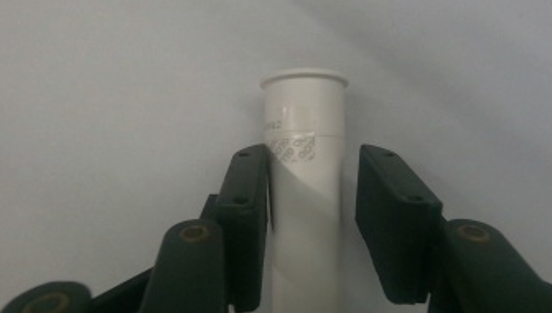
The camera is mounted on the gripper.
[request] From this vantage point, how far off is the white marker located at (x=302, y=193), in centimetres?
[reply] About 9.8 cm
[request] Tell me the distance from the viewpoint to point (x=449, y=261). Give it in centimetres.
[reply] About 6.3 cm
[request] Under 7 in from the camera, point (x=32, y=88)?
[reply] Yes
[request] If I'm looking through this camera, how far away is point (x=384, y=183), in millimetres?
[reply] About 77 mm
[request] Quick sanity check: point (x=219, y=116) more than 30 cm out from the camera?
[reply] No
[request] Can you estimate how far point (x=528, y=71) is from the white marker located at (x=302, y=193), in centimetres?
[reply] About 9.3 cm
